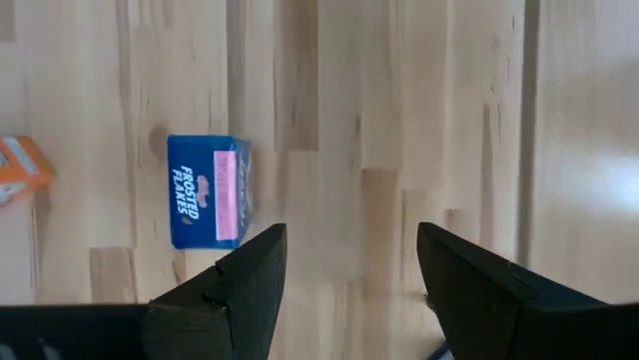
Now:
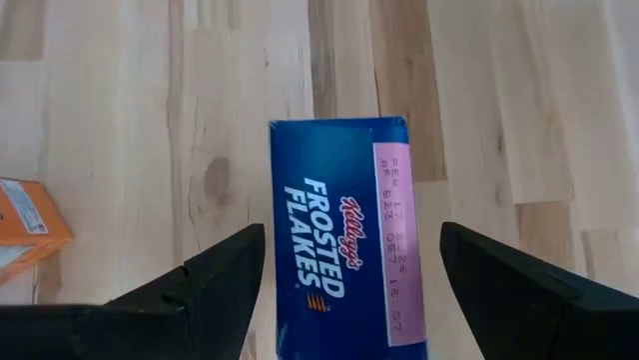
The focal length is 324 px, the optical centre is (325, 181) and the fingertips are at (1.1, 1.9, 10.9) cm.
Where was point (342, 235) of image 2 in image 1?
[198, 192]
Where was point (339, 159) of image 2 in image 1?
[198, 157]
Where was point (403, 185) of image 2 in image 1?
[229, 171]
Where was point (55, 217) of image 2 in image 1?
[41, 160]
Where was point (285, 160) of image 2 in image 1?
[173, 157]
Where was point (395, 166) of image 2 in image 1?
[225, 162]
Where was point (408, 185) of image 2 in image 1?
[232, 171]
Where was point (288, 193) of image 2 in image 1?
[174, 172]
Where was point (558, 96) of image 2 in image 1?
[403, 94]
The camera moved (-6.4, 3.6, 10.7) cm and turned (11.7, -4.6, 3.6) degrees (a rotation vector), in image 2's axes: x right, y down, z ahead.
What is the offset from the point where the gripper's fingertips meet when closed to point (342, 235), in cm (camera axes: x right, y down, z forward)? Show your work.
In image 1: (198, 192)
Lens distortion: small
Corrected for the turn = (198, 192) rotated by (-11.7, 4.6, -3.6) degrees = (227, 266)
Disparity in x = 227 - 342 = -115 px
Pixels from centre = 227 - 325 = -98 px
Depth = (focal length · move right - pixels from centre · move ahead) / disparity = (324 · (-6.4) - (-98) · 10.7) / (-115) = (-2073.6 - (-1048.6)) / (-115) = -1025 / (-115) = 8.9 cm
Right of the camera = (x - centre x) · depth / focal length = (342 - 325) · 8.9 / 324 = 0.5 cm
Down from the camera = (y - centre y) · depth / focal length = (235 - 181) · 8.9 / 324 = 1.5 cm
From the fingertips = (right, down, depth) - fingertips = (0.5, 1.5, 8.9) - (1.1, 1.9, 10.9) = (-0.6, -0.4, -2.0) cm
Is that point where the fingertips would close? maybe
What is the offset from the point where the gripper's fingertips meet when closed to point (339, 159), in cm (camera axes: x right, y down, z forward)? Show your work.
In image 1: (198, 157)
Lens distortion: small
Corrected for the turn = (198, 157) rotated by (-11.7, 4.6, -3.6) degrees = (227, 230)
Disparity in x = 227 - 339 = -112 px
Pixels from centre = 227 - 325 = -98 px
Depth = (focal length · move right - pixels from centre · move ahead) / disparity = (324 · (-6.4) - (-98) · 10.7) / (-112) = (-2073.6 - (-1048.6)) / (-112) = -1025 / (-112) = 9.2 cm
Right of the camera = (x - centre x) · depth / focal length = (339 - 325) · 9.2 / 324 = 0.4 cm
Down from the camera = (y - centre y) · depth / focal length = (159 - 181) · 9.2 / 324 = -0.6 cm
From the fingertips = (right, down, depth) - fingertips = (0.4, -0.6, 9.2) - (1.1, 1.9, 10.9) = (-0.7, -2.5, -1.7) cm
Is that point where the fingertips would close? no
